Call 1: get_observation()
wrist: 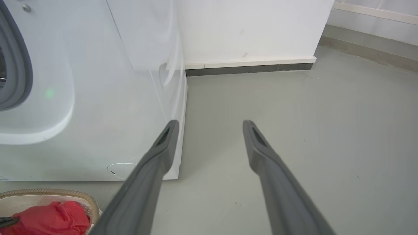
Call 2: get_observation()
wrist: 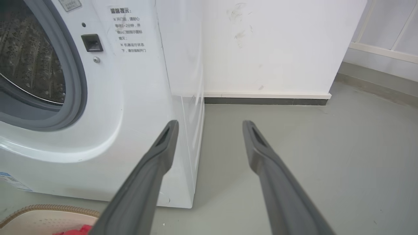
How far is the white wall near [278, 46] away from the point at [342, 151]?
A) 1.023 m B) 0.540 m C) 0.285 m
B
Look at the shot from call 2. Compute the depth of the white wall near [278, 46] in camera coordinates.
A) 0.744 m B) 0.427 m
A
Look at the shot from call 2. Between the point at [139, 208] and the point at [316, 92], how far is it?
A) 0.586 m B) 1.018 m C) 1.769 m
B
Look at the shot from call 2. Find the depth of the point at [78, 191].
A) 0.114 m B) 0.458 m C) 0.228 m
B
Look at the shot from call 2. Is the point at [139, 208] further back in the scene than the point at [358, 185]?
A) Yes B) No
B
